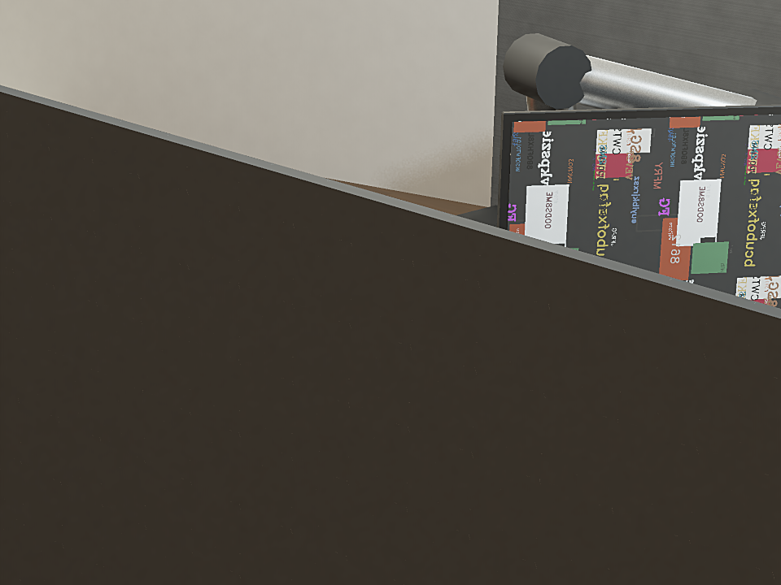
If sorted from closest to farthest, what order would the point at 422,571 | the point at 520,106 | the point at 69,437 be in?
1. the point at 422,571
2. the point at 69,437
3. the point at 520,106

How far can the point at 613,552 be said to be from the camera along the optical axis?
62.04 inches

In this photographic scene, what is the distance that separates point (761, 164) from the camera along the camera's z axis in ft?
6.405

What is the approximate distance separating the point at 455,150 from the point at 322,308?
451.1cm

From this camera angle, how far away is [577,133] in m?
1.898

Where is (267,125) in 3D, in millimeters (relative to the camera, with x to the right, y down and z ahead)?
(-434, -589, 6636)

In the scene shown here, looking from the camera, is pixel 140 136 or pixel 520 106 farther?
pixel 520 106

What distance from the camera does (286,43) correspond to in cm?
650.2

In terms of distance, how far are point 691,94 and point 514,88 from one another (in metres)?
0.213

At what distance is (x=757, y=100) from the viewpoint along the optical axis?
2.267 meters

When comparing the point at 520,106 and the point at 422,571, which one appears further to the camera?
the point at 520,106

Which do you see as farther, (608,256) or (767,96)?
(767,96)

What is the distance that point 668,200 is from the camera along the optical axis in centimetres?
194.2

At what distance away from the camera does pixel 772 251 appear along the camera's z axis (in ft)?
6.516

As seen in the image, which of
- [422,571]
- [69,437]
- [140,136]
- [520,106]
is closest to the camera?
[422,571]

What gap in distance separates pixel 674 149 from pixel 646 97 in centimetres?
32.7

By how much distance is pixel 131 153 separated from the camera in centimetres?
194.5

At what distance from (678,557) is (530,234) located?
1.608ft

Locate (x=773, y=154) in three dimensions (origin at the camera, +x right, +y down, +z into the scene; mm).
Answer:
(397, -143, 1952)

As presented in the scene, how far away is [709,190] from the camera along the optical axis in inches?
76.72

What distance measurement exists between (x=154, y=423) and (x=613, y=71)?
2.277ft

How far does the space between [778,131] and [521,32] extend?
3.793 feet

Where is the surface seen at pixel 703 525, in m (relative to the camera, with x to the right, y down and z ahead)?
(0.249, 0.186, 1.500)
